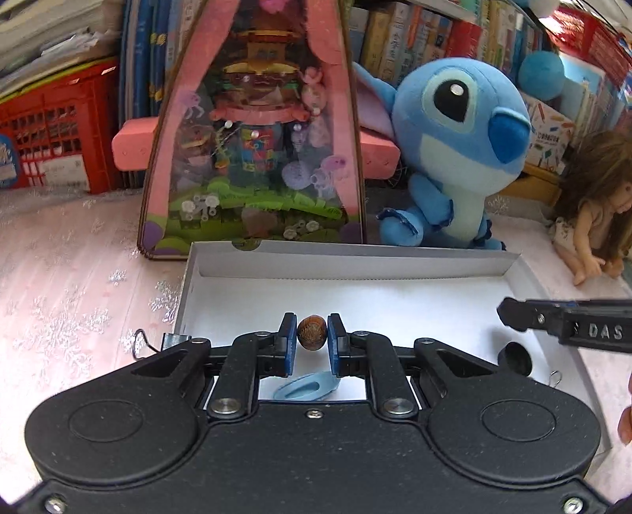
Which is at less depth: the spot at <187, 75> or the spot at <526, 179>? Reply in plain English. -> The spot at <187, 75>, it seems.
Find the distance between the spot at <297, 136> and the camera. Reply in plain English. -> It's roughly 18.5 cm from the lens.
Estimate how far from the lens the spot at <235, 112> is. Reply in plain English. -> 17.0 cm from the camera.
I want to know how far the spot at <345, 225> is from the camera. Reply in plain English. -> Maybe 23.2 cm.
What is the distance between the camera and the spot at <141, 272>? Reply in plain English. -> Roughly 19.7 cm.
